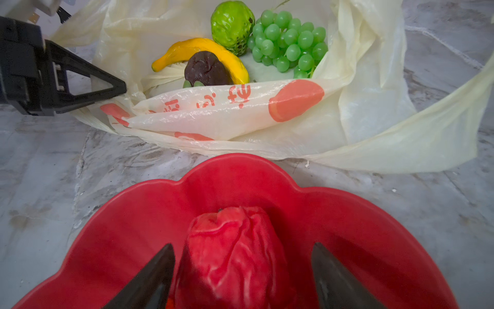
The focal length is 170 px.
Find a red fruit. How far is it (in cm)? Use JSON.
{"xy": [230, 235], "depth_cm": 8.9}
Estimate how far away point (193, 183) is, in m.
0.133
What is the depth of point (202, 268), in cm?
8.2
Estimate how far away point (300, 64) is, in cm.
22.6
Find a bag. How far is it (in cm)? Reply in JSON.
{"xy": [360, 80], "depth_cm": 13.7}
